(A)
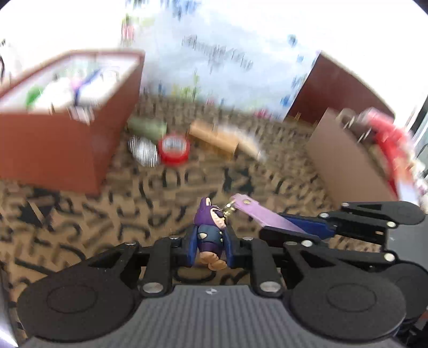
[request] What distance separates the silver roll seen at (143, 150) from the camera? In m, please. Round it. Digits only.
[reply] 0.27
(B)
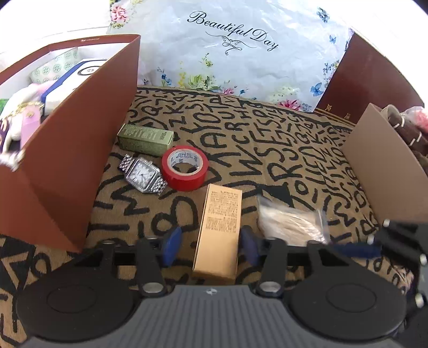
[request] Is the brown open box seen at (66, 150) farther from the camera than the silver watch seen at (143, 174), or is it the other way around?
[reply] silver watch
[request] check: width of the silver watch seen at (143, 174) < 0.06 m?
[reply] Yes
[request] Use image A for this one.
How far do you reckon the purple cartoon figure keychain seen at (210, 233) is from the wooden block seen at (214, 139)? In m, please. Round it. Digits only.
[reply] 0.21
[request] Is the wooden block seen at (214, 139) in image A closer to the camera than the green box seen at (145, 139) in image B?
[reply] No
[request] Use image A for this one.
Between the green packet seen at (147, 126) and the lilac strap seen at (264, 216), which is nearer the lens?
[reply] lilac strap
